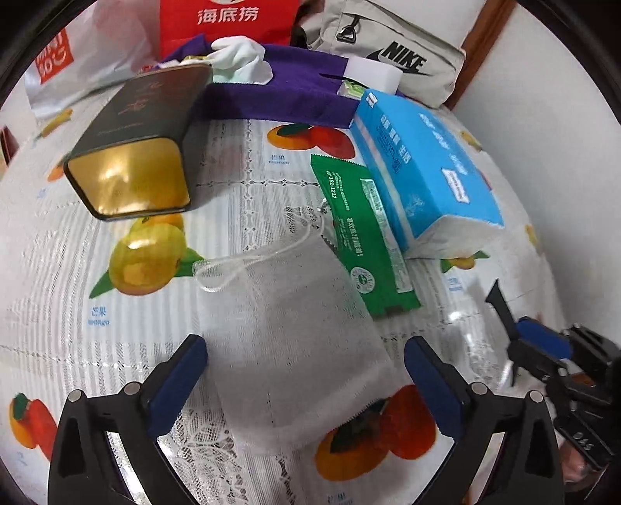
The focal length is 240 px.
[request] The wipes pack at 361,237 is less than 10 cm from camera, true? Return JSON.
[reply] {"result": false}
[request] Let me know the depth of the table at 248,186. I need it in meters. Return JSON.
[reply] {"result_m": 0.158}
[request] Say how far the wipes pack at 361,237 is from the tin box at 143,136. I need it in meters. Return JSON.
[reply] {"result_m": 0.139}
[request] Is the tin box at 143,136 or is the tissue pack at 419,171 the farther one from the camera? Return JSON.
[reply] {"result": "tissue pack"}
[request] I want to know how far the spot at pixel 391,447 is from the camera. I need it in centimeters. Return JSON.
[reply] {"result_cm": 10.5}
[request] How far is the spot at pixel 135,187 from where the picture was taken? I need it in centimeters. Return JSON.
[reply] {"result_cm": 10.6}
